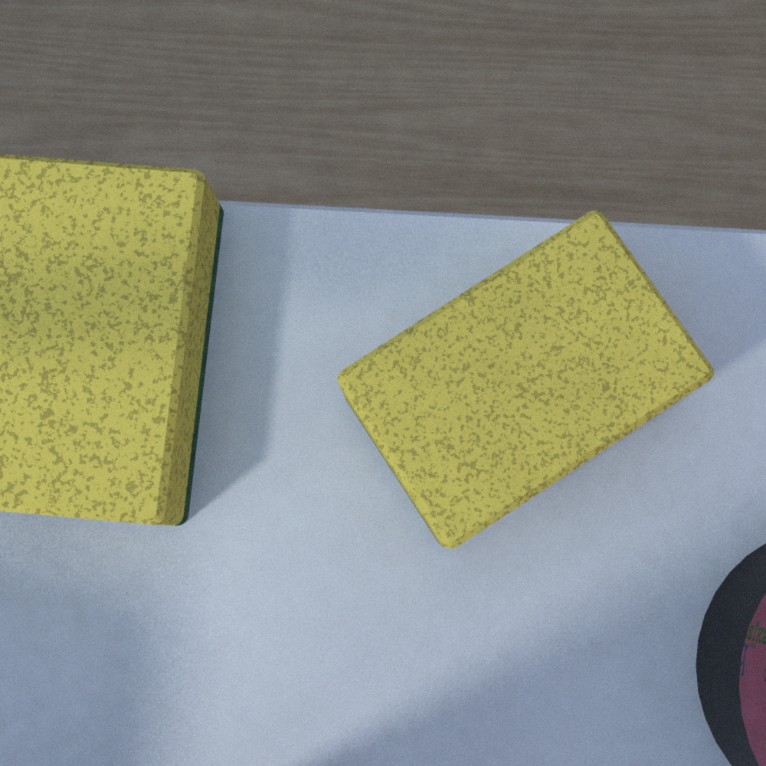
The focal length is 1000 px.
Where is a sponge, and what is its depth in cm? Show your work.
Pixel: (523, 378)
Edges: (389, 465), (657, 289)
Span in the image = sqrt((657 - 389)**2 + (465 - 289)**2) = 321 px
True span ~ 9.1 cm
Distance from the camera = focal length * true span / span in the image = 1000 * 9.1 / 321 = 28.3 cm
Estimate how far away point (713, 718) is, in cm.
29.0
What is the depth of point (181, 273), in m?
0.29
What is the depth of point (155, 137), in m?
1.03
